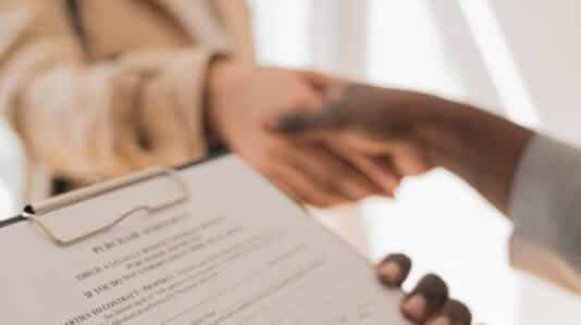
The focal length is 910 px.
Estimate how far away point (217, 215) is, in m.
0.643
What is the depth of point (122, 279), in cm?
57.8
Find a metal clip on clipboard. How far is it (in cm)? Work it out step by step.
Position in the image: (102, 189)
Edge pixels: (24, 217), (183, 183)
Apparent span = sqrt((183 - 24)^2 + (217 - 183)^2) = 163 px
True span: about 11.0 cm
Depth = focal length * true span / apparent span = 910 * 11.0 / 163 = 61.4 cm
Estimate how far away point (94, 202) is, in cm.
62.2
